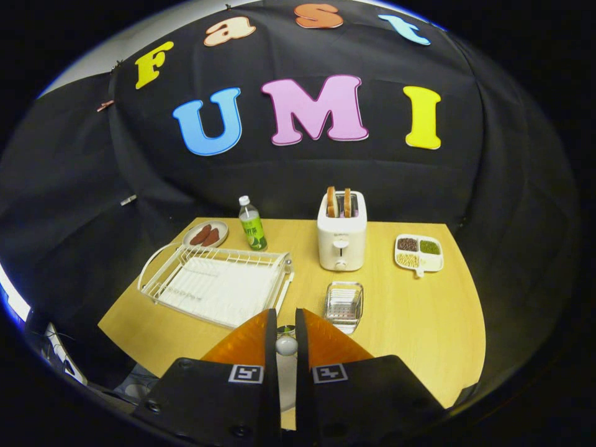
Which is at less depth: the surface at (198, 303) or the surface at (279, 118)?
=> surface at (198, 303)
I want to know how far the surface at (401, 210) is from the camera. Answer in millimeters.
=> 761
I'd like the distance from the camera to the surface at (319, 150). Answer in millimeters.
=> 672
